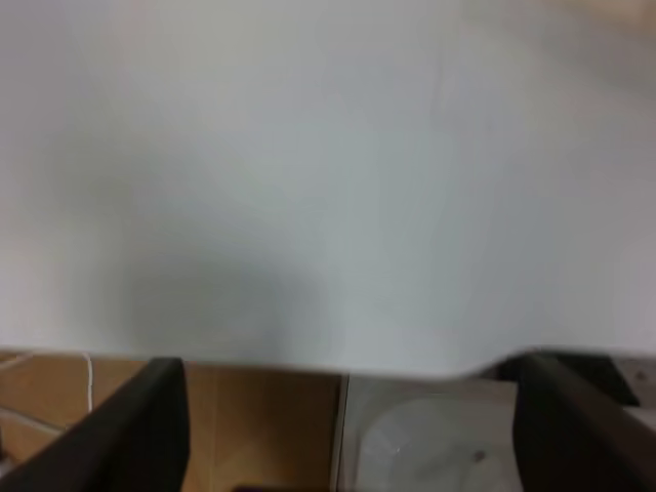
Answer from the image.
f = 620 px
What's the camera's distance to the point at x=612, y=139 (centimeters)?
It's 30.8 cm away.
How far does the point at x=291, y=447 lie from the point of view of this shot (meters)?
That's 1.054 m.
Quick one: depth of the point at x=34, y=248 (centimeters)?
Around 33.1 cm.
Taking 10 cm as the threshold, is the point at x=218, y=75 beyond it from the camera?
yep
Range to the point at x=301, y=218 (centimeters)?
32.3 cm.
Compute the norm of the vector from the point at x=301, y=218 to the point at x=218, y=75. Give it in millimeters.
About 81 mm.
